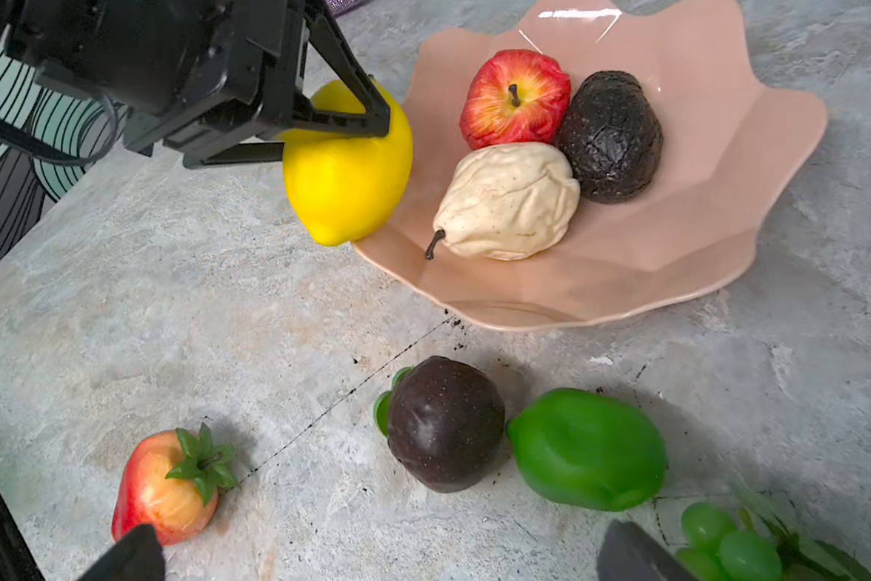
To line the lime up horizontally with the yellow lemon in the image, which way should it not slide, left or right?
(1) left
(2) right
2
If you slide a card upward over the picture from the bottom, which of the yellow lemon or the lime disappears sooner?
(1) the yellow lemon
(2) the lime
2
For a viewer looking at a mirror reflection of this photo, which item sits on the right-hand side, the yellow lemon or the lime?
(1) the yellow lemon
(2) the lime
1
